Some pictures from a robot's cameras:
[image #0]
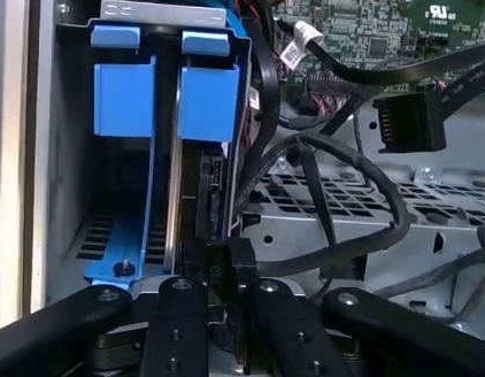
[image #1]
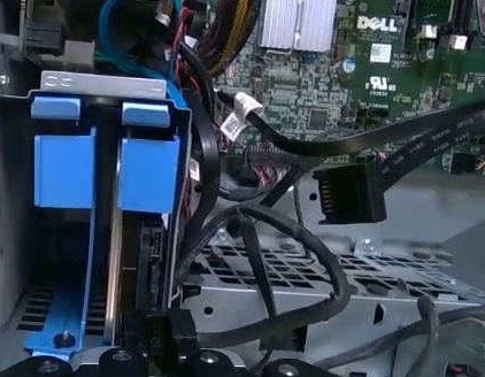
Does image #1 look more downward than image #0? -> no
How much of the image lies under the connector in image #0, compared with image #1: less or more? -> more
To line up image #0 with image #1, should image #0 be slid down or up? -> down
